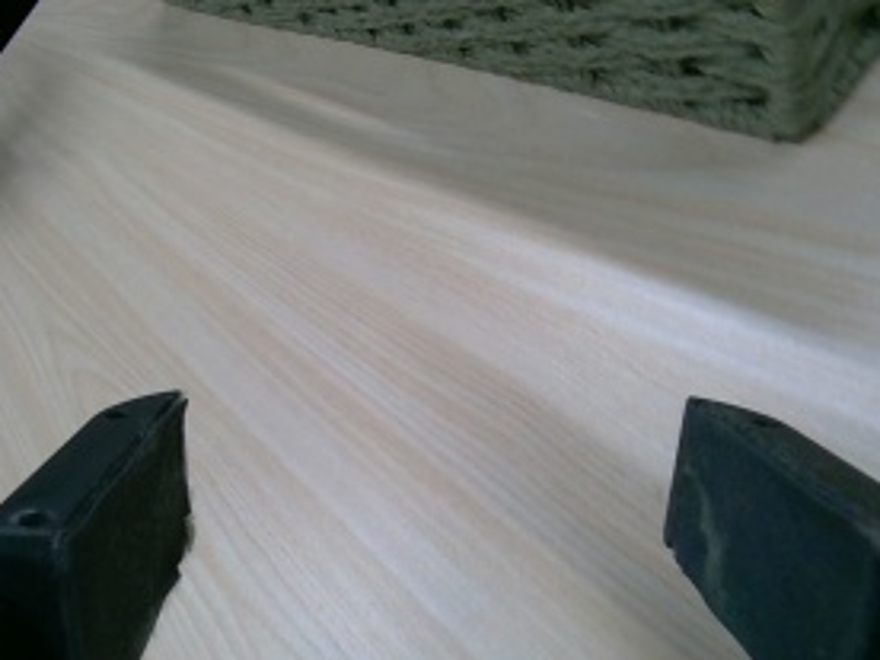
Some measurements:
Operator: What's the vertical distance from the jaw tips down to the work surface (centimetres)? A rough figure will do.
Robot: 6 centimeters
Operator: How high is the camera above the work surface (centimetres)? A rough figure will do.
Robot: 15 centimeters
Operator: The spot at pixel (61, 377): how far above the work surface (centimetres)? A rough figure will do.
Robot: 0 centimeters
